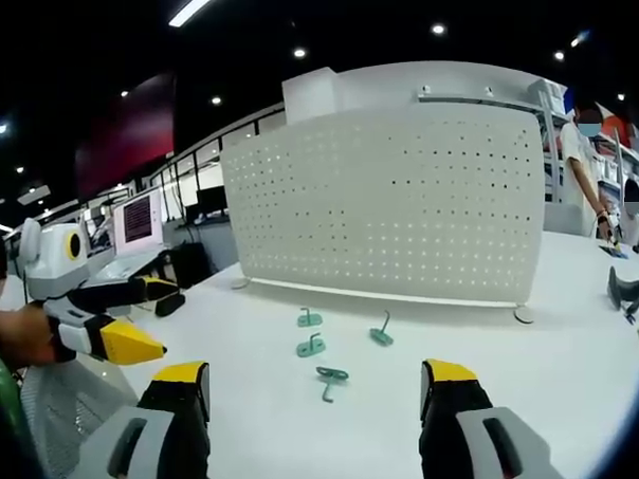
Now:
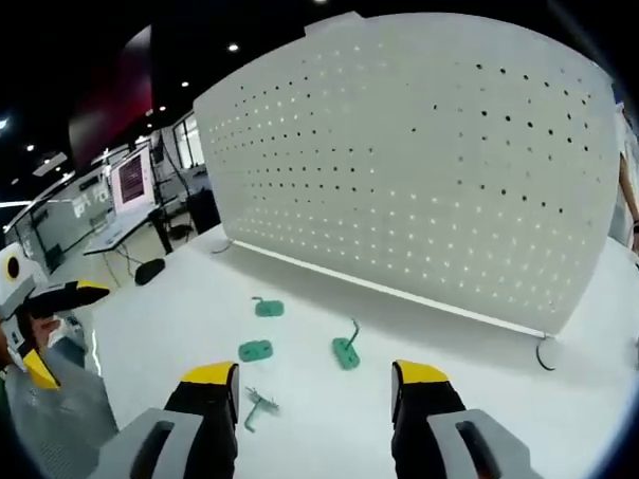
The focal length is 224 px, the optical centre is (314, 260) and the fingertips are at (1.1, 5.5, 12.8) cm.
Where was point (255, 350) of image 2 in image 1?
[310, 347]
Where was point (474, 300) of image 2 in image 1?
[460, 290]
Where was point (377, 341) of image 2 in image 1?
[399, 327]
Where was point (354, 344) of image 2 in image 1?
[385, 331]
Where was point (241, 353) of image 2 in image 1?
[299, 351]
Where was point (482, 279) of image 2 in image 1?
[462, 273]
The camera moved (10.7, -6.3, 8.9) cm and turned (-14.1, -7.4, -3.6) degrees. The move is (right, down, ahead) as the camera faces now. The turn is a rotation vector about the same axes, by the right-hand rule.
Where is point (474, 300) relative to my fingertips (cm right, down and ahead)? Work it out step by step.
Same point in image 1: (460, 290)
Lens distortion: large, but it has little effect on this depth
Without the rotation = (460, 290) rotated by (14.1, 7.4, 3.6) degrees = (503, 246)
Shift in y = 246 − 300 = -54 px
Pixels from centre = 246 − 260 = -14 px
Depth = (focal length × move down − pixels from centre × move ahead) ÷ shift = (224 × (-6.3) − (-14) × 8.9) ÷ (-54) = (-1411.2 − (-124.6)) ÷ (-54) = -1286.6 ÷ (-54) = 23.8 cm
Right of the camera ≈ 21.2 cm
Down from the camera ≈ 5.3 cm
From the fingertips = (right, down, depth) − fingertips = (21.2, 5.3, 23.8) − (1.1, 5.5, 12.8) = (20.1, -0.2, 11.0) cm
Would the fingertips close on that exact spot? no
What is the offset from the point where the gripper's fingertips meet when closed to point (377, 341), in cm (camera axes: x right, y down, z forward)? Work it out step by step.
Same point in image 1: (399, 327)
Lens distortion: small
Without the rotation = (399, 327) rotated by (14.1, 7.4, 3.6) degrees = (426, 278)
Shift in y = 278 − 341 = -63 px
Pixels from centre = 278 − 260 = 18 px
Depth = (focal length × move down − pixels from centre × move ahead) ÷ shift = (224 × (-6.3) − 18 × 8.9) ÷ (-63) = (-1411.2 − 160.2) ÷ (-63) = -1571.4 ÷ (-63) = 24.9 cm
Right of the camera ≈ 7.5 cm
Down from the camera ≈ 9.7 cm
From the fingertips = (right, down, depth) − fingertips = (7.5, 9.7, 24.9) − (1.1, 5.5, 12.8) = (6.4, 4.2, 12.1) cm
Would the fingertips close on that exact spot? no
